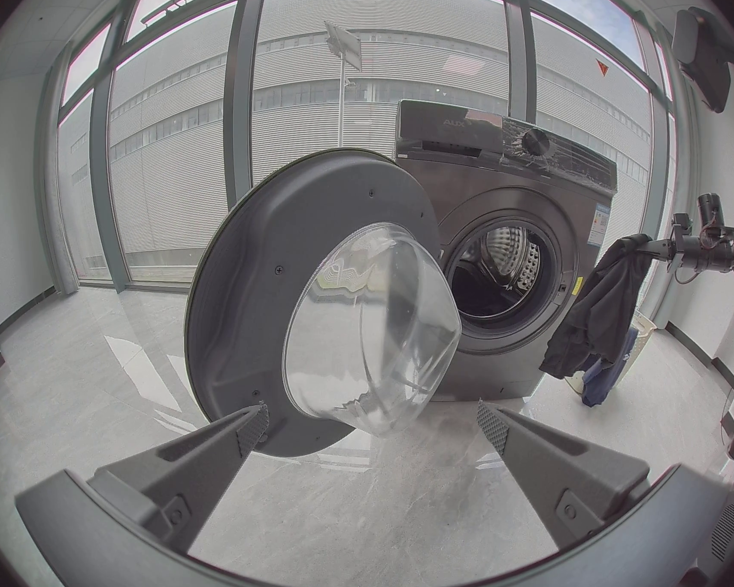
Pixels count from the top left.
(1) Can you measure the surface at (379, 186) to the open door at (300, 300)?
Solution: 14.8 cm
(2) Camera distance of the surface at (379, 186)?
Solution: 23.1 cm
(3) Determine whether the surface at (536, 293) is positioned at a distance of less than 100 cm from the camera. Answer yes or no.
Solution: yes
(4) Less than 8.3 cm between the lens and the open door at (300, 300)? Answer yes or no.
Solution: no
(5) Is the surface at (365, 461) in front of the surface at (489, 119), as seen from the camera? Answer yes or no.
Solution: no
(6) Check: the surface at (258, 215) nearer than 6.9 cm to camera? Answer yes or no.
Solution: no
